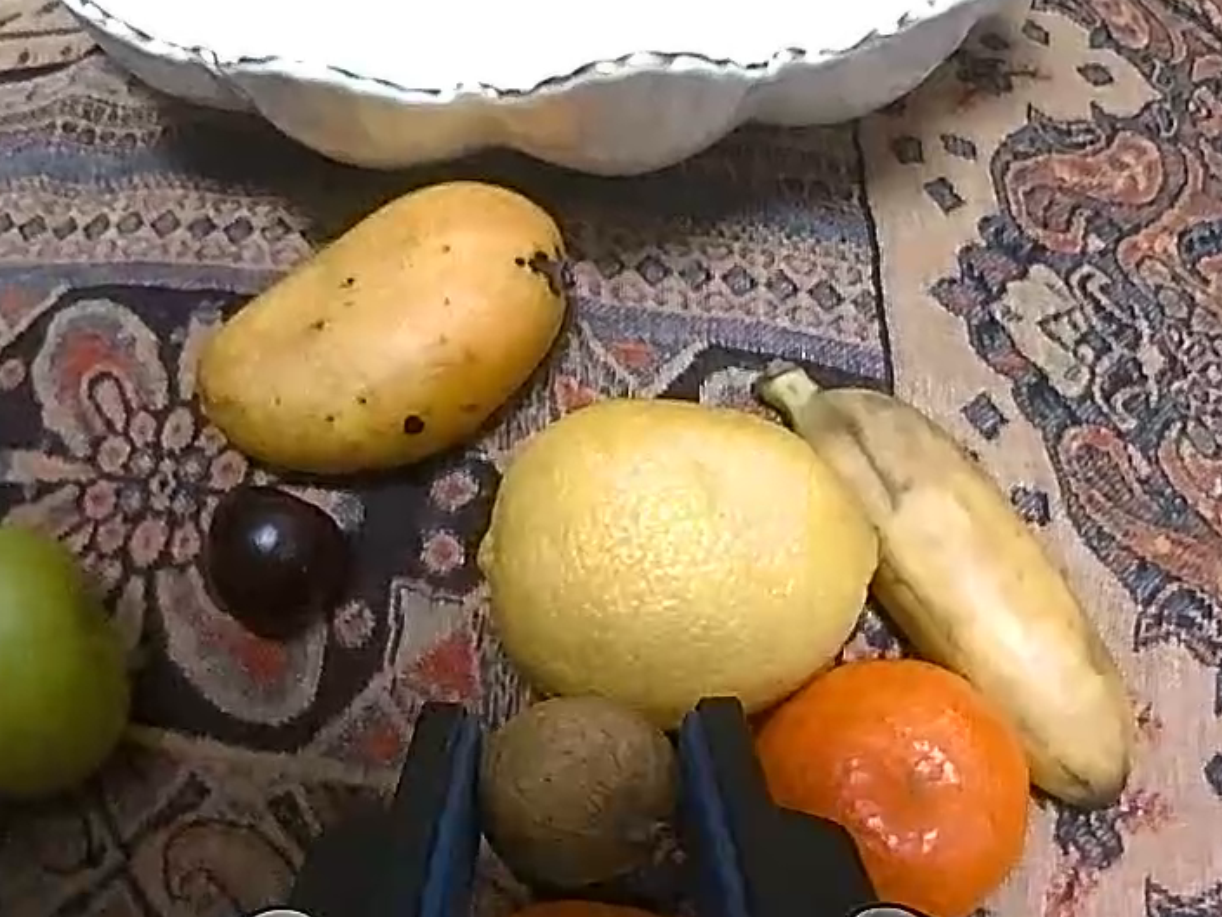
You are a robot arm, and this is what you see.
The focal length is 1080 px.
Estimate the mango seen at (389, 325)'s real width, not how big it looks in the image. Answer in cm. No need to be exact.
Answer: approximately 5 cm
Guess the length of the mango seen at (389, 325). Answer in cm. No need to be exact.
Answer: approximately 7 cm
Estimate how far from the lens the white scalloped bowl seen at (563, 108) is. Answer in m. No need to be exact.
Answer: approximately 0.18 m
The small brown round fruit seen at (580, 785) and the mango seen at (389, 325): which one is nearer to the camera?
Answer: the small brown round fruit
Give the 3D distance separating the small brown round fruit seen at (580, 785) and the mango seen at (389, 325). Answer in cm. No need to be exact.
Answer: approximately 11 cm
